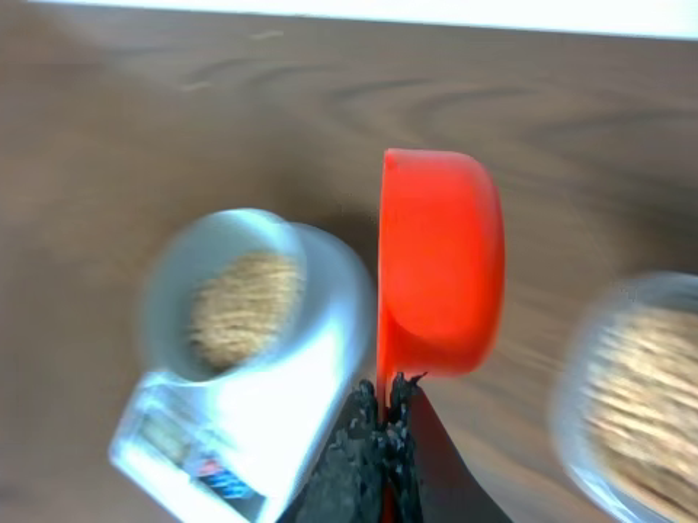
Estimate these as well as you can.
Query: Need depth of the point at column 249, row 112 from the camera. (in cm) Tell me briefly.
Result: The point at column 249, row 112 sits about 49.8 cm away.
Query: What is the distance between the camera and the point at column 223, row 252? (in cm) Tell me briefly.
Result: Estimated at 35.4 cm.
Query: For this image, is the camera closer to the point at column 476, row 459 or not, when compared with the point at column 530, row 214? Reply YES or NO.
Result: YES.
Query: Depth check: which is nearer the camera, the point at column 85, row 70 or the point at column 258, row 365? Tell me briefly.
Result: The point at column 258, row 365 is closer to the camera.
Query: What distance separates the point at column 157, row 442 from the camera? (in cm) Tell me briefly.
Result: It's 36.2 cm away.
